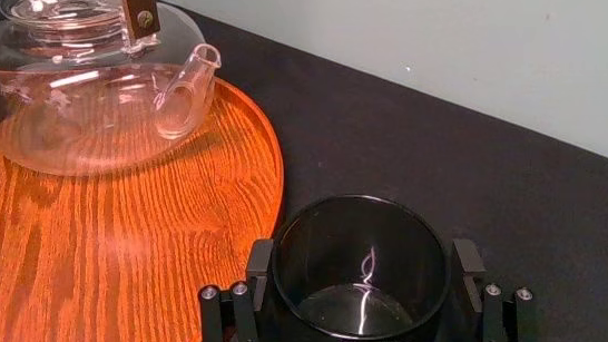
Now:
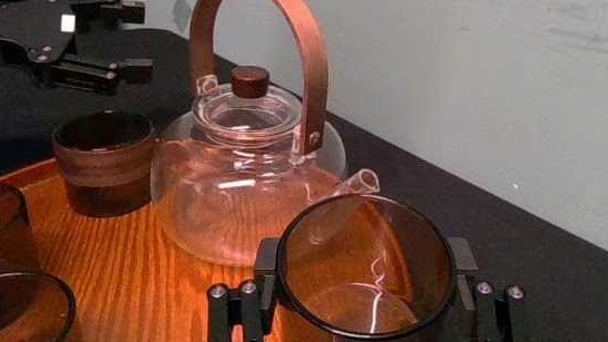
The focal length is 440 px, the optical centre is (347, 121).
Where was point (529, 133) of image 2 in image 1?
[413, 9]
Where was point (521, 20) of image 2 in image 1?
out of view
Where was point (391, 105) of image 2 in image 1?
[278, 3]
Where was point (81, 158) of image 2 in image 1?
out of view
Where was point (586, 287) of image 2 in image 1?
[469, 152]
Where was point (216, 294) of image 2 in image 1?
on the gripper
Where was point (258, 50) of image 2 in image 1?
out of view
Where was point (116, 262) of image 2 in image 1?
out of view
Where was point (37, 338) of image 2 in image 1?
out of view
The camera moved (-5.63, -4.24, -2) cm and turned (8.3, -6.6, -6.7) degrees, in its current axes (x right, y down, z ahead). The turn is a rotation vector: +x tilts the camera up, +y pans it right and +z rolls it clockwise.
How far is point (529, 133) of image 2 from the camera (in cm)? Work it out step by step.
Same point in image 1: (413, 9)
Lens distortion: small
Without the rotation = (413, 9) rotated by (-8.3, 6.6, 6.7) degrees = (473, 84)
Shift in x = 473 - 529 = -56 px
Pixels from centre = 473 - 347 = 126 px
Depth = (focal length * move right - pixels from centre * move ahead) / shift = (440 * (-5.63) - 126 * (-2)) / (-56) = (-2477.2 - (-252)) / (-56) = -2225.2 / (-56) = 39.7 cm
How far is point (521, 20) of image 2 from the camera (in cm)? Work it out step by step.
Same point in image 1: out of view, so can't triangulate
Depth by eye ~ 37.3 cm
